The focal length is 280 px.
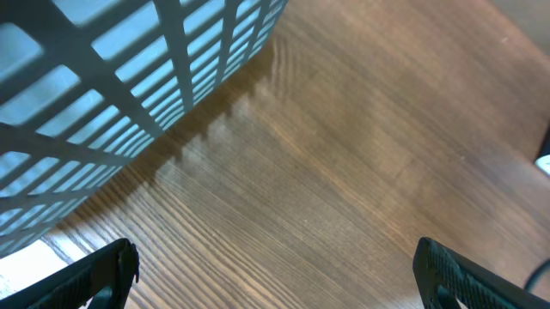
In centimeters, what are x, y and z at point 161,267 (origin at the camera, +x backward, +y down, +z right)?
(-28.1, 11.4, -11.6)

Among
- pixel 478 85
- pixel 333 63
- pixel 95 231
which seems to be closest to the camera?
pixel 95 231

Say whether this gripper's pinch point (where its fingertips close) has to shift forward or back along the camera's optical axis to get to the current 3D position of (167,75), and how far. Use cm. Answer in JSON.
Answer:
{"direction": "forward", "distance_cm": 5.6}

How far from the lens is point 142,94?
147 mm

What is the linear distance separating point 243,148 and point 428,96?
0.261 metres

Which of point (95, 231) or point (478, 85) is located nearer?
point (95, 231)

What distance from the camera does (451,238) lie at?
1.147 feet

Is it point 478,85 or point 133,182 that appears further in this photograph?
point 478,85

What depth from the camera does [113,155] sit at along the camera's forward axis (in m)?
0.195

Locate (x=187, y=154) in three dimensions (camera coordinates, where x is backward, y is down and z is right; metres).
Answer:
(-0.302, 0.000, -0.095)

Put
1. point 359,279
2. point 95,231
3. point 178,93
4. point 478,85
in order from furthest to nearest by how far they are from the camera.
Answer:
point 478,85
point 359,279
point 95,231
point 178,93

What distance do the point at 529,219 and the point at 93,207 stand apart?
1.777ft

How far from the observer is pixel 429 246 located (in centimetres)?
8.5

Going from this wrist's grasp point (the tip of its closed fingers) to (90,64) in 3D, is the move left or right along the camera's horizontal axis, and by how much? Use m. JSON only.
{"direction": "left", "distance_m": 0.063}

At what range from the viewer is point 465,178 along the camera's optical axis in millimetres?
367

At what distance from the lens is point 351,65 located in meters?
0.360

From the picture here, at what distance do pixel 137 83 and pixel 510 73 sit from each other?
507 millimetres

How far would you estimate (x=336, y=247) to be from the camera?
1.047 feet

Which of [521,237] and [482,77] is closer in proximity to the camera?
[521,237]

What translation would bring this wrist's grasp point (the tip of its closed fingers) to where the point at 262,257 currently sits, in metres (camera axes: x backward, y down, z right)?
(-0.206, 0.078, -0.013)

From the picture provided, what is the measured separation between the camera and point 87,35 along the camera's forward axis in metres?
0.083

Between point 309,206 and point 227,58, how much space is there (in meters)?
0.186

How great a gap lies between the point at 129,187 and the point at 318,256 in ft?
0.711

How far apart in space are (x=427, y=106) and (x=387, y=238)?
7.28 inches

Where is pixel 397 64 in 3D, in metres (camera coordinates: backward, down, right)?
(-0.374, -0.122, 0.164)

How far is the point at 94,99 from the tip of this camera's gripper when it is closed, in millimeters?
95

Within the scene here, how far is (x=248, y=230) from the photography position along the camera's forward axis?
0.995ft
